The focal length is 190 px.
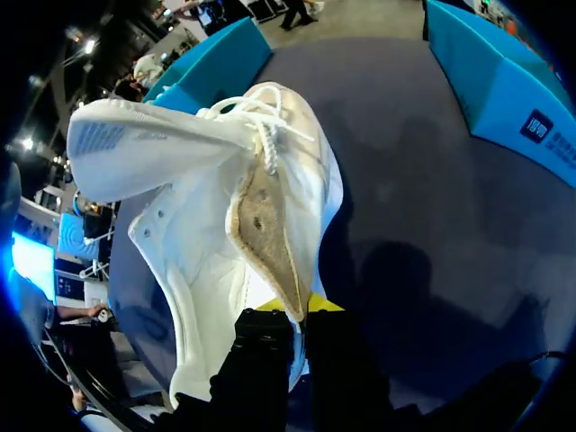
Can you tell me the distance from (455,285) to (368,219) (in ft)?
0.408

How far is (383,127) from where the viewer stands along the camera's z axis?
20.7cm

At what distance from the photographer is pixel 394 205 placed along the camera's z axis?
184 mm

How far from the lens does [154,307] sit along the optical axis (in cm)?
28.4

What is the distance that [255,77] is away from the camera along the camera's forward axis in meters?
0.340

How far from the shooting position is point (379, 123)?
8.31 inches

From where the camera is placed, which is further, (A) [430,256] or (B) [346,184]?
(B) [346,184]

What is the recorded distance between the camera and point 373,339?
15.7 cm

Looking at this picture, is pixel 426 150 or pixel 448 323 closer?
pixel 448 323

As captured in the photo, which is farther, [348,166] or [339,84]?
[339,84]

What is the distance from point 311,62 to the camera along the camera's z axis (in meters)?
0.292

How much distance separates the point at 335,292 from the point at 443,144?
0.224m

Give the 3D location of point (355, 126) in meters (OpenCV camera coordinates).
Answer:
(0.072, -0.126, 0.222)

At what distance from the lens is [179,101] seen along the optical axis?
22.6cm

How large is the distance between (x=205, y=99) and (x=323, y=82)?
20.6 cm

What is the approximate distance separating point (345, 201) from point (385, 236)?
2.30 inches

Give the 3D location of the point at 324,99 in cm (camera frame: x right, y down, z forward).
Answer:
(3.7, -19.1, 25.1)

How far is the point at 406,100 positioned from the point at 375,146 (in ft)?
0.352

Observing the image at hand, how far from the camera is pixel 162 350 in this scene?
9.99 inches

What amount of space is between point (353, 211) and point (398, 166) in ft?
0.249

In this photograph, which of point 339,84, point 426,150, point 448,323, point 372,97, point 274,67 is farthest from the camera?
point 274,67

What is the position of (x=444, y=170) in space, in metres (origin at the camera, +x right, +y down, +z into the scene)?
(0.168, -0.059, 0.169)

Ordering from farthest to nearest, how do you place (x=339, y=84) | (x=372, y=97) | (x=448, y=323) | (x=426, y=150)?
(x=339, y=84)
(x=372, y=97)
(x=426, y=150)
(x=448, y=323)
